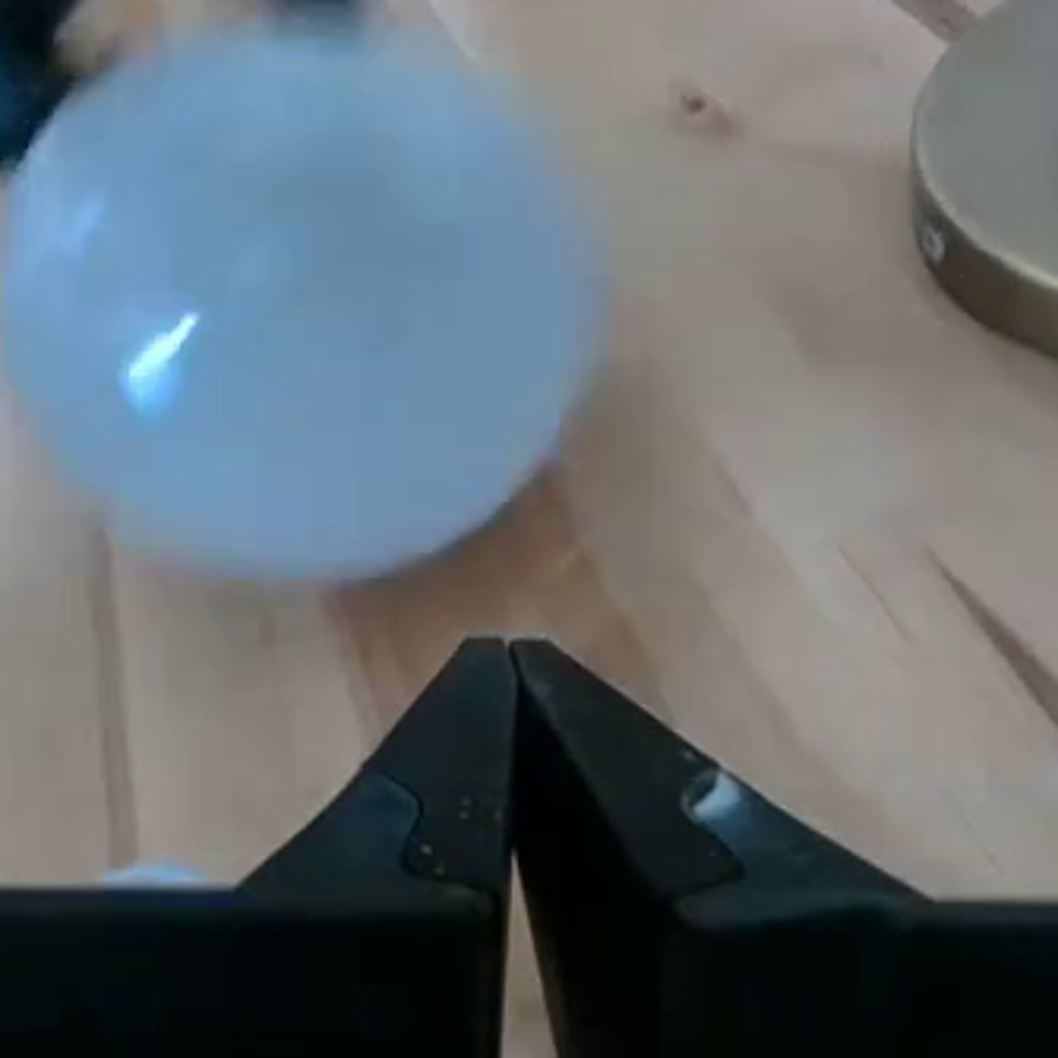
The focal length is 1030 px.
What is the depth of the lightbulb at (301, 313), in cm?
17.0
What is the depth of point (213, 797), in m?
0.19
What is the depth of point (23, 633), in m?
0.24
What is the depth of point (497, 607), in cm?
19.2
